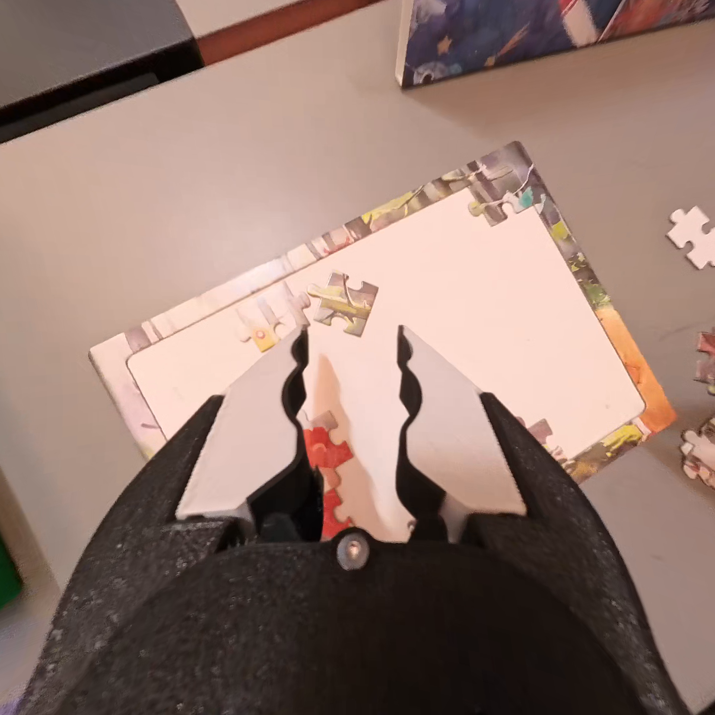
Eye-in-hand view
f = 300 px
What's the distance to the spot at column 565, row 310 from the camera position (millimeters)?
Roughly 199mm
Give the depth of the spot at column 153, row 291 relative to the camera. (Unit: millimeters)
Roughly 177mm
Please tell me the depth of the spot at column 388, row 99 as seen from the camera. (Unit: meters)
Roughly 0.198m
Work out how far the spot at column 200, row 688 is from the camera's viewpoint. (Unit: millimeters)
Roughly 38mm
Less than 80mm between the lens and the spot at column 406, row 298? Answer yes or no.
No
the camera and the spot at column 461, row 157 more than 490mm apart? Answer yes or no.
No
